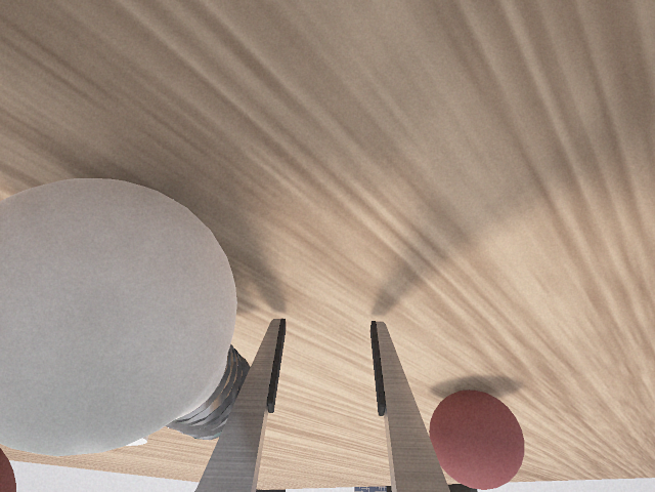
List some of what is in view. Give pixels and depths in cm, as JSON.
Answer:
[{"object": "ball", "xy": [477, 439], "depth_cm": 15.9}, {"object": "bulb", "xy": [112, 319], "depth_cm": 5.3}]

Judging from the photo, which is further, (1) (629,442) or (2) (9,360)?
(1) (629,442)

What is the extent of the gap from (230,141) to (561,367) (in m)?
0.16

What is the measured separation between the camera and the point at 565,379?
0.17 m

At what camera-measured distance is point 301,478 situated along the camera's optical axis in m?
0.55

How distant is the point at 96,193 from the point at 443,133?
5.7cm

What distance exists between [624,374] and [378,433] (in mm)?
163

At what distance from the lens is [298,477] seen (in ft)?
1.76

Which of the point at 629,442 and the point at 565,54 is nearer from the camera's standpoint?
the point at 565,54

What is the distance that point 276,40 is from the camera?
0.06 metres

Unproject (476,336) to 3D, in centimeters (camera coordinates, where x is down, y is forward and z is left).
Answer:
(3.1, 13.6, -5.1)

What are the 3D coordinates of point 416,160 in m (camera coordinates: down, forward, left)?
(-0.016, 0.072, -0.016)

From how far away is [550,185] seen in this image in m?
0.08

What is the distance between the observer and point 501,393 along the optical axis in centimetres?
18.9

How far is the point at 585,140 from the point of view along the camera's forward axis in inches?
2.66

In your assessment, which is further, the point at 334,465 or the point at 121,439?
the point at 334,465

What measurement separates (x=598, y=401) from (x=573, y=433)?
0.08 meters

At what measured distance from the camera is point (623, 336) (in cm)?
13.2
